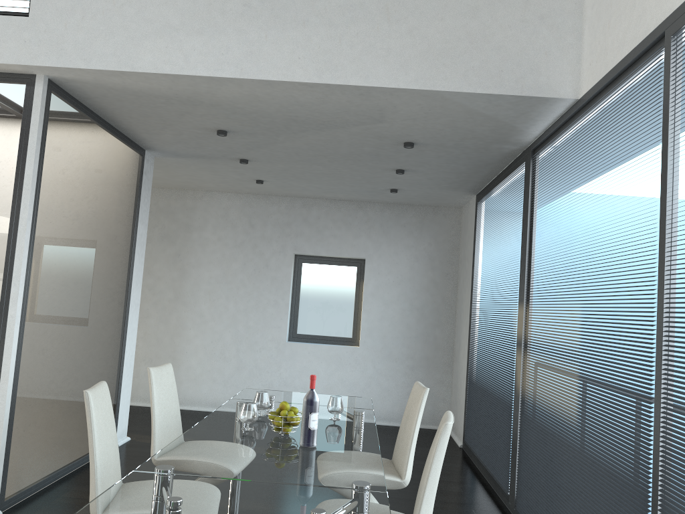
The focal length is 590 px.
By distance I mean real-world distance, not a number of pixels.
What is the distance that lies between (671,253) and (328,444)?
66.9 inches

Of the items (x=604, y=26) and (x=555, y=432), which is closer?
(x=604, y=26)

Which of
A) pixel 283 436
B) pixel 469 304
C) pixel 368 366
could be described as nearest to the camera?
pixel 283 436

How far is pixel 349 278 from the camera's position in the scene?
7.54m

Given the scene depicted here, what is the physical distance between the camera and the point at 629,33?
2860mm

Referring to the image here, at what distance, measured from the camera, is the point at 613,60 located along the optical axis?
9.91 ft

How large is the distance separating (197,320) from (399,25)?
4.85 meters

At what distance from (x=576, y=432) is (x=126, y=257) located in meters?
3.90

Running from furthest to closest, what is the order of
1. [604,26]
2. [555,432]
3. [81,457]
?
[81,457], [555,432], [604,26]

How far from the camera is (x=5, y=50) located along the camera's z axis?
3.59m

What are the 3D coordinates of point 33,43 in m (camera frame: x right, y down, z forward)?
(-1.87, -1.29, 3.59)

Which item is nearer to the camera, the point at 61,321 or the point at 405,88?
the point at 405,88

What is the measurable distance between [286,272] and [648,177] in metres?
5.18

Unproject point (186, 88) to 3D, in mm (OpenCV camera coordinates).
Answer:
(-994, -1075, 3777)

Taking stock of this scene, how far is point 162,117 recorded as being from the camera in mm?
4449

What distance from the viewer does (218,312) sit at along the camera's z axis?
7.33 m

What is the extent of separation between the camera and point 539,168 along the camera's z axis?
4.19m

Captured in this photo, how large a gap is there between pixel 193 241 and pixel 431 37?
15.4ft

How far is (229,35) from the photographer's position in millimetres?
3562

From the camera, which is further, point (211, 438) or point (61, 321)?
point (61, 321)

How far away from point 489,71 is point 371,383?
457cm

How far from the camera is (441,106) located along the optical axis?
378 centimetres

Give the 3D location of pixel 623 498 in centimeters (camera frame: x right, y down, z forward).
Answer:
(122, 105, 259)
